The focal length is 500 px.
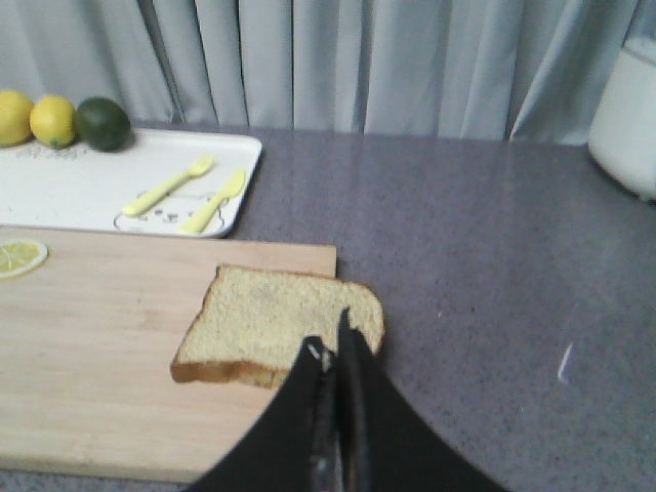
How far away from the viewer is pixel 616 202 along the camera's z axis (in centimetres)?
62.9

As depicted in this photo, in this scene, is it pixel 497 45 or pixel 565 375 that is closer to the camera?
pixel 565 375

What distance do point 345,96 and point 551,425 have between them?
0.556 m

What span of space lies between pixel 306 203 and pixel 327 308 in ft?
0.746

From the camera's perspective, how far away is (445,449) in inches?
2.75

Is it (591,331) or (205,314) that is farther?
(591,331)

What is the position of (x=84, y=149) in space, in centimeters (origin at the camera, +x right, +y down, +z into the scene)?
(-32.6, -11.5, 69.0)

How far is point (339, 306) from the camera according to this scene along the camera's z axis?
1.291 feet

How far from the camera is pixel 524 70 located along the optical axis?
2.397ft

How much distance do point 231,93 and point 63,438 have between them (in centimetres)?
57.9

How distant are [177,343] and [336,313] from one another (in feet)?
0.399

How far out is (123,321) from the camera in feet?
1.303

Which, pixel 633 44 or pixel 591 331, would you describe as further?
pixel 633 44

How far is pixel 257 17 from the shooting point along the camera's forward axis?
2.352 ft

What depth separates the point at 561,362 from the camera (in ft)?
1.316

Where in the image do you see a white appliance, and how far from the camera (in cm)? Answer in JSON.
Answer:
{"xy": [627, 122], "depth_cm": 60.4}

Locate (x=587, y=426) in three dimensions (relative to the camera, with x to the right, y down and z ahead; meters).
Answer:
(0.181, 0.133, 0.351)

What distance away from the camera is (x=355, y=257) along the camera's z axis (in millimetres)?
508
